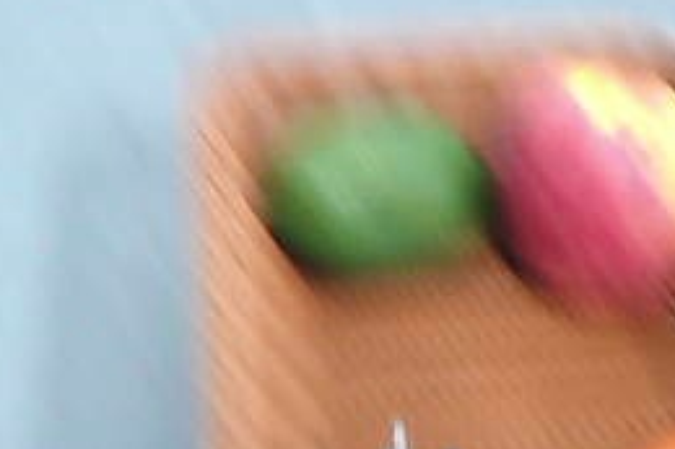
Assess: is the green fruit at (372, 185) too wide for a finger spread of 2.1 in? Yes.
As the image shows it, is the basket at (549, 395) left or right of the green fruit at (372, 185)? right
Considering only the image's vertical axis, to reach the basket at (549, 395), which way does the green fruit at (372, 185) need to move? down
